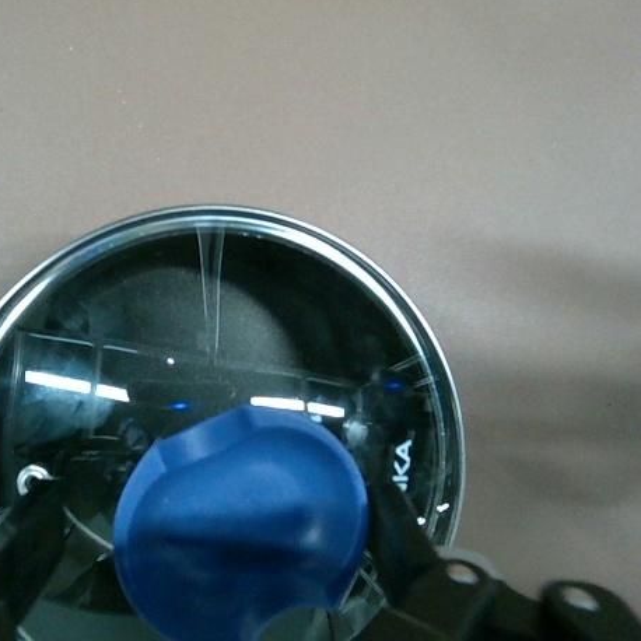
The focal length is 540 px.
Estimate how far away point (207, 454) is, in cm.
12.9
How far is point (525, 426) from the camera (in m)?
0.29
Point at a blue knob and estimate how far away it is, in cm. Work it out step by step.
Pixel: (241, 525)
Edges: (118, 572), (361, 479)
Span in pixels = √((361 − 118)² + (572 − 479)²) = 260 px
Physical span ≈ 6.2 cm
Depth = focal length × physical span ÷ span in pixels = 540 × 6.2 ÷ 260 = 12.9 cm
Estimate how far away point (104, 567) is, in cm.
19.2
